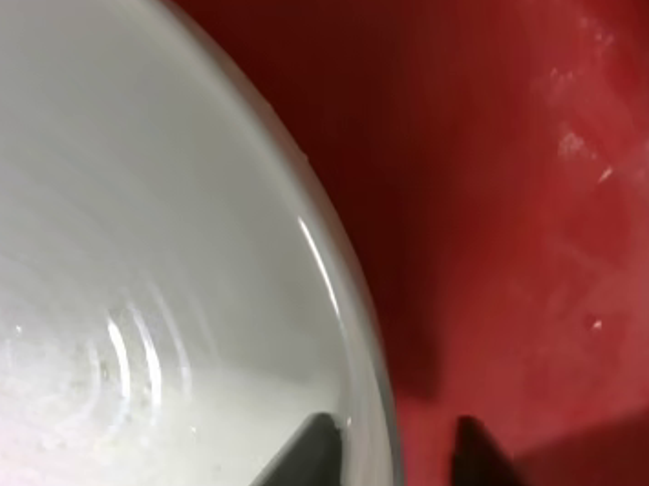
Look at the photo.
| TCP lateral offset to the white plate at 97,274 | left 5.2 cm |
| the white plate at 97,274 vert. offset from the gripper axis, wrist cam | up 2.0 cm |
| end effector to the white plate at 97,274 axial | 1.9 cm |
